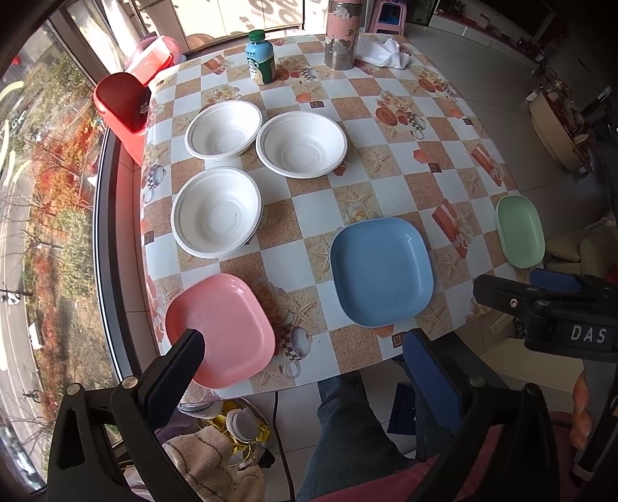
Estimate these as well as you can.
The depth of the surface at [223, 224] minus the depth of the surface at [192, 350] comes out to 23.6 cm.
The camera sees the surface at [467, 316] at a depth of 30.6 cm.
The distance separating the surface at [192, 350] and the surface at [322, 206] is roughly 28.1 cm.
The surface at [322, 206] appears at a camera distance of 33.5 cm.
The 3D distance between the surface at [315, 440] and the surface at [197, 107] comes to 112.3 cm.
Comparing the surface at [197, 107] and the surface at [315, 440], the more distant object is the surface at [315, 440].
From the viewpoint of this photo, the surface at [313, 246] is 32.6 cm away.
